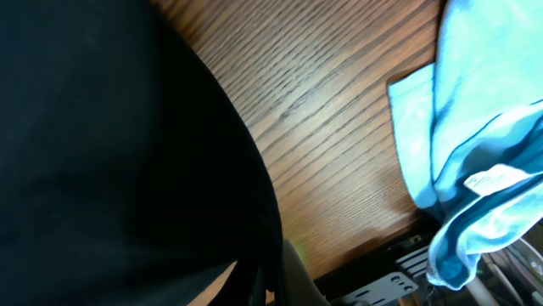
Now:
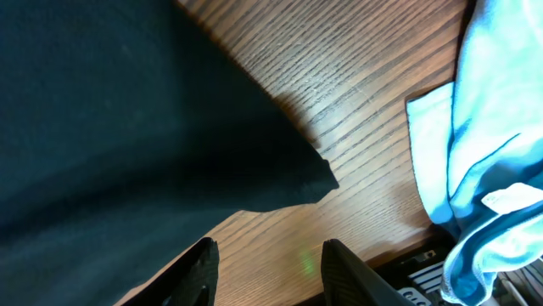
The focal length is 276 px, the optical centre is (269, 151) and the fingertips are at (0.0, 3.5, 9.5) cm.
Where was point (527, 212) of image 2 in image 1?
[508, 193]
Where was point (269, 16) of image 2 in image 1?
out of view
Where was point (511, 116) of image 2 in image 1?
[492, 96]
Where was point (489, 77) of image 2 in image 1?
[470, 57]
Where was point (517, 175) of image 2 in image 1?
[499, 156]
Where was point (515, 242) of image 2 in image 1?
[497, 223]
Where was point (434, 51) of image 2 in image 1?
[414, 31]
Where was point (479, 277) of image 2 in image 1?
[463, 259]
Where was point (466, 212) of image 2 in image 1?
[449, 195]
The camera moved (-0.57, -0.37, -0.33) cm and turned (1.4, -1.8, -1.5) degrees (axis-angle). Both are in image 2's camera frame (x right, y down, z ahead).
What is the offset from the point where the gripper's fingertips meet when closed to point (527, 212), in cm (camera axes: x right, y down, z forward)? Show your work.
Same point in image 1: (508, 193)
Lens distortion: small
Without the rotation = (508, 193) rotated by (-1.4, 1.8, 1.5) degrees = (523, 208)
Disparity in x = 523 − 527 = -4 px, too small to triangulate
Depth by eye ≈ 19.2 cm
Right of the camera ≈ 18.2 cm
Down from the camera ≈ 4.3 cm
From the fingertips = (right, down, depth) − fingertips = (18.2, 4.3, 19.2) − (0.0, 3.5, 9.5) = (18.2, 0.8, 9.7) cm
Between the fingers? no
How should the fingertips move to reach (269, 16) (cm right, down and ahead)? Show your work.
Same point in image 1: out of view, so can't triangulate
Depth by eye ≈ 11.9 cm
Right of the camera = (x − centre x) × depth / focal length = (269 − 269) × 11.9 / 276 = 0.0 cm
Down from the camera = (y − centre y) × depth / focal length = (16 − 151) × 11.9 / 276 = -5.8 cm
From the fingertips = (right, down, depth) − fingertips = (0.0, -5.8, 11.9) − (0.0, 3.5, 9.5) = (0.0, -9.3, 2.4) cm
Between the fingers? no
